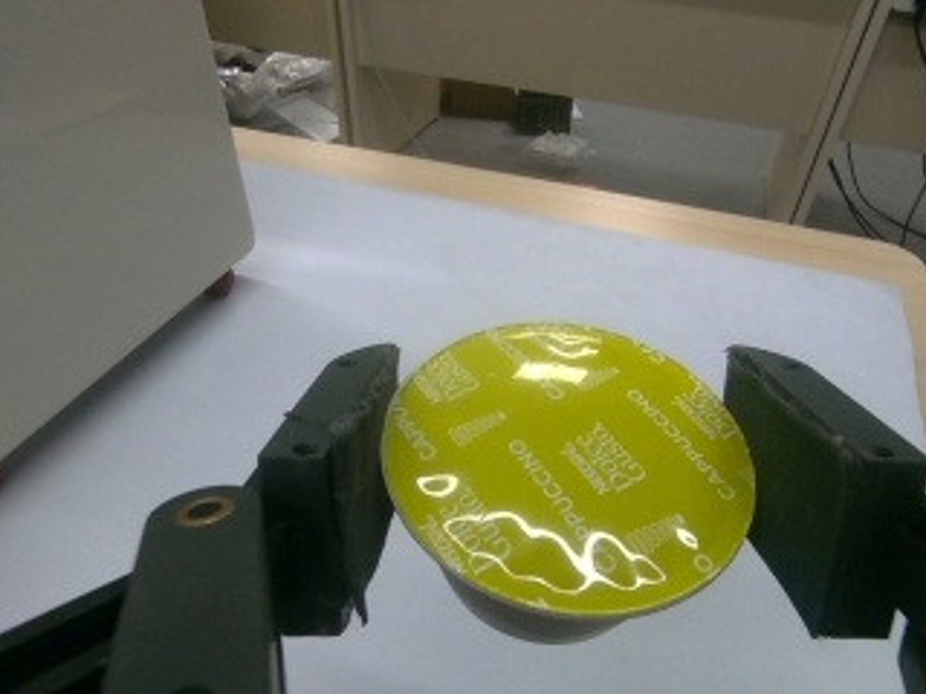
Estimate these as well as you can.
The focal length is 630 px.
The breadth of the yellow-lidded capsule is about 2.0 in.
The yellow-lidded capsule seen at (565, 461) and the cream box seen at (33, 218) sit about 7.3 in from each other.
